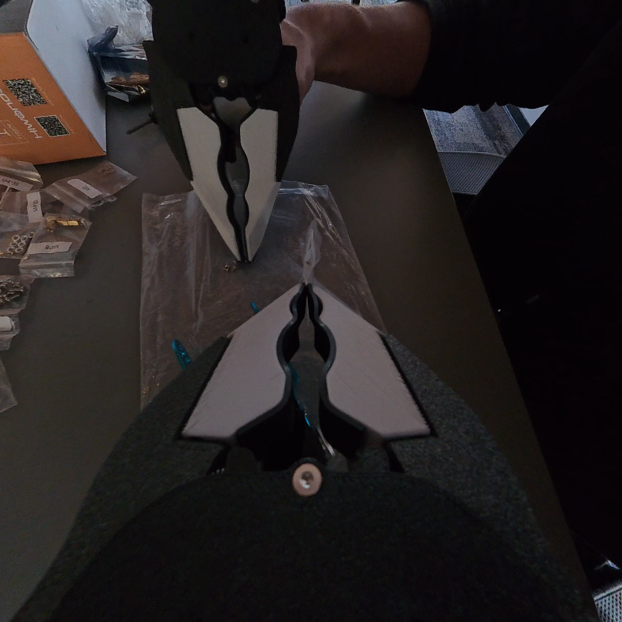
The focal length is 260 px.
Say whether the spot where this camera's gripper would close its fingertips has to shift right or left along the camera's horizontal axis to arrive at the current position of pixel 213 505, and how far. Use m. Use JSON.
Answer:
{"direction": "left", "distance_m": 0.018}

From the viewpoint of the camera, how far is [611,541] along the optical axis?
0.17m

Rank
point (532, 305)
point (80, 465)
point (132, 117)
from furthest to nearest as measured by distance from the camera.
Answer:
point (132, 117)
point (532, 305)
point (80, 465)

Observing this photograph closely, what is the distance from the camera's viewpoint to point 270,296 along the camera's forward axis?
0.21 meters

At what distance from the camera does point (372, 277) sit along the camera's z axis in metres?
0.22

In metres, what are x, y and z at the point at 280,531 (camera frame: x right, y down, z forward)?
(-0.005, 0.038, 0.045)

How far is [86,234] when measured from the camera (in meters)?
0.21

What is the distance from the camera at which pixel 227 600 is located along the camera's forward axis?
0.125 ft

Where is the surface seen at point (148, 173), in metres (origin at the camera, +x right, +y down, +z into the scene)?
(-0.157, -0.133, 0.251)

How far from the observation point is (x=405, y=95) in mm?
320

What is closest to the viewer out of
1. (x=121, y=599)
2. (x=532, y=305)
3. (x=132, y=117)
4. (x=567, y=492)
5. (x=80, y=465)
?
(x=121, y=599)

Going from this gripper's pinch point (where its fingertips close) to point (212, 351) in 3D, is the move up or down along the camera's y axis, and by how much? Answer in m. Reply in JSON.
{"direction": "down", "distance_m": 0.028}

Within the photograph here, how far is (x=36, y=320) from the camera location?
0.605 ft

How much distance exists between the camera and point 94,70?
0.28 metres

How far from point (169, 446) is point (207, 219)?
214 mm

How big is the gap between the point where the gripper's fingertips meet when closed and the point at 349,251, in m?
0.09

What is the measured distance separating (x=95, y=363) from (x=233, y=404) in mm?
162

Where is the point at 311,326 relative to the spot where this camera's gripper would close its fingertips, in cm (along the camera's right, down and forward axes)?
(0.0, 2.6, 4.5)

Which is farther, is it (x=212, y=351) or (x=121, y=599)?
(x=212, y=351)

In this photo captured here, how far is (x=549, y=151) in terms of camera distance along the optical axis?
0.720 feet

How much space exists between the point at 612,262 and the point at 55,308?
1.256 ft

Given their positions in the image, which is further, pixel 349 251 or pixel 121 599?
pixel 349 251

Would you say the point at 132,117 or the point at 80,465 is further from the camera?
the point at 132,117

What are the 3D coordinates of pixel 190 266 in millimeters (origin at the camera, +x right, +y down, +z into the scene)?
(-98, -36, 212)

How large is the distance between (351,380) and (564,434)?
207 millimetres

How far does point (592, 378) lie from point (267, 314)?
0.710ft

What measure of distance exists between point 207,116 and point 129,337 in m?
0.16
